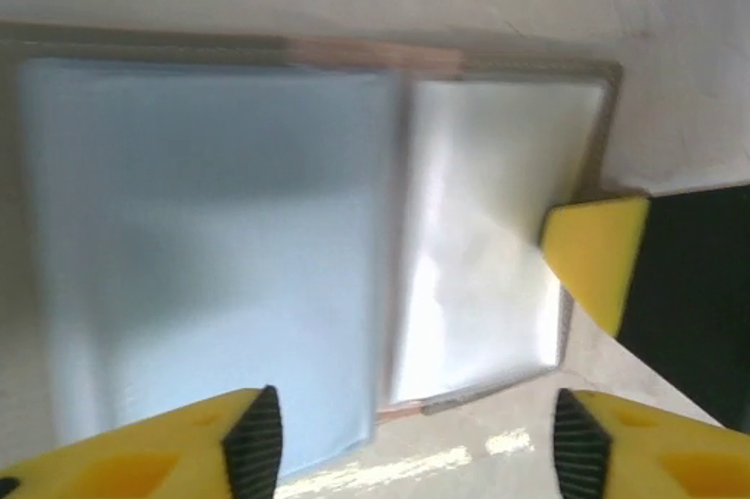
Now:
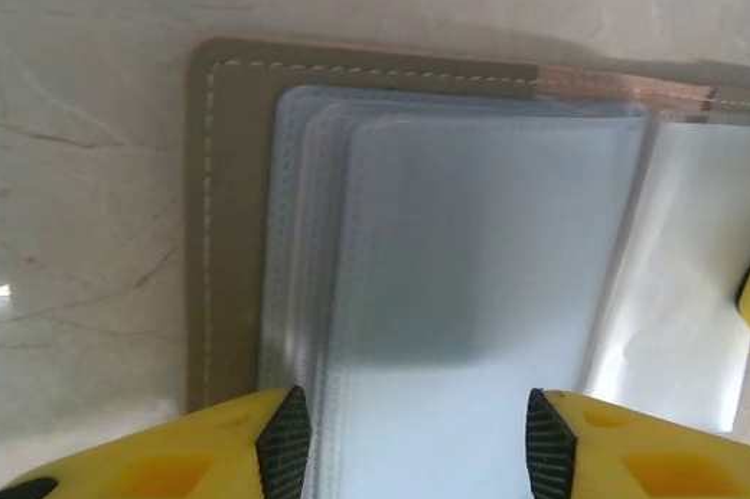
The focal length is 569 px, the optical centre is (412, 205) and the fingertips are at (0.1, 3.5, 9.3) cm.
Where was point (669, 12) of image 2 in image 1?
out of view
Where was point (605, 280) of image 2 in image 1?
[391, 231]
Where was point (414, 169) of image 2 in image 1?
[158, 133]
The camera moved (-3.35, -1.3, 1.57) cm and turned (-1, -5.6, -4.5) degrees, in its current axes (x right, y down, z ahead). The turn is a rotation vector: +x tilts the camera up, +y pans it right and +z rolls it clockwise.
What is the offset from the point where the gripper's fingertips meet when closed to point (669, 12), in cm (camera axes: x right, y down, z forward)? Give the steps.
Match in image 1: out of view, so can't triangulate
Depth by eye ≈ 11.2 cm
Right of the camera = (x - centre x) × depth / focal length = (669 - 412) × 11.2 / 569 = 5.1 cm
Down from the camera = (y - centre y) × depth / focal length = (12 - 205) × 11.2 / 569 = -3.8 cm
Offset = (right, down, depth) - fingertips = (5.1, -3.8, 11.2) - (0.1, 3.5, 9.3) = (5.0, -7.3, 1.9) cm
Between the fingers? no
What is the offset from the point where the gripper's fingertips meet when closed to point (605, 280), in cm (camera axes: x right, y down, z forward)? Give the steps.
Match in image 1: (391, 231)
Lens distortion: small
Corrected for the turn = (391, 231) rotated by (1, 5.6, 4.5) degrees = (445, 222)
Disparity in x = 445 - 605 = -160 px
Pixels from centre = 445 - 412 = 33 px
Depth = (focal length × move right - pixels from centre × move ahead) / disparity = (569 × (-3.35) - 33 × 1.57) / (-160) = (-1906.15 - 51.81) / (-160) = -1957.96 / (-160) = 12.2 cm
Right of the camera = (x - centre x) × depth / focal length = (605 - 412) × 12.2 / 569 = 4.1 cm
Down from the camera = (y - centre y) × depth / focal length = (280 - 205) × 12.2 / 569 = 1.6 cm
Offset = (right, down, depth) - fingertips = (4.1, 1.6, 12.2) - (0.1, 3.5, 9.3) = (4.0, -1.9, 2.9) cm
Between the fingers? no
